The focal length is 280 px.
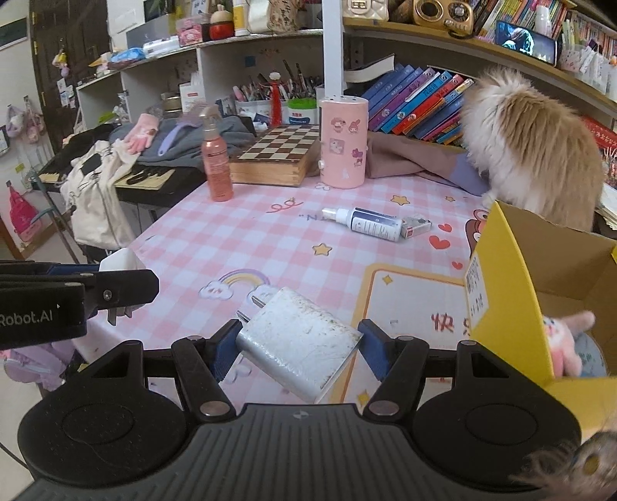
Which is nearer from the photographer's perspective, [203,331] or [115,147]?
[203,331]

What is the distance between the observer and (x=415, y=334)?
28.2cm

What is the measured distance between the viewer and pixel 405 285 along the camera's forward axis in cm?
33.7

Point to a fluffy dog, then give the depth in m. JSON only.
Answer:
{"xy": [532, 150], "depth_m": 0.329}

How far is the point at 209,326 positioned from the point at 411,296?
0.769 feet

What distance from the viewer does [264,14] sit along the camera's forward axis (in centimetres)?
45.6

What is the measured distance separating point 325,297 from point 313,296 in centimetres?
1.4

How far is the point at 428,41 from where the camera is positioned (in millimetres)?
484

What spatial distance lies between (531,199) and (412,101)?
38.7cm

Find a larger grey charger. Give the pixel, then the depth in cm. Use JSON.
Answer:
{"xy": [299, 343], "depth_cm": 12.0}

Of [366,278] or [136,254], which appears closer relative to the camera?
[366,278]

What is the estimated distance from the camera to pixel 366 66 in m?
0.548

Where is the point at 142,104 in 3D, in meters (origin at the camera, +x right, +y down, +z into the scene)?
(-0.629, -0.616, 0.930)

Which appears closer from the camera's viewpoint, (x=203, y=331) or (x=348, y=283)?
(x=203, y=331)

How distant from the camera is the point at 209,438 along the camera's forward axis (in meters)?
0.047

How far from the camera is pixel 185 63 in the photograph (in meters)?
0.925

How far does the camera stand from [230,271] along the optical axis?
36.5cm

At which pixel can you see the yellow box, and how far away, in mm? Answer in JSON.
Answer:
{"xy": [513, 293], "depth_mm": 192}

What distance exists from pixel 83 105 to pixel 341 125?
129.9 centimetres

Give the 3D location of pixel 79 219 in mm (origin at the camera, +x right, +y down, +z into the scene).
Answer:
(-627, -106, 651)

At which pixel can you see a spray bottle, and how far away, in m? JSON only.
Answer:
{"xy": [372, 224], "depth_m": 0.391}
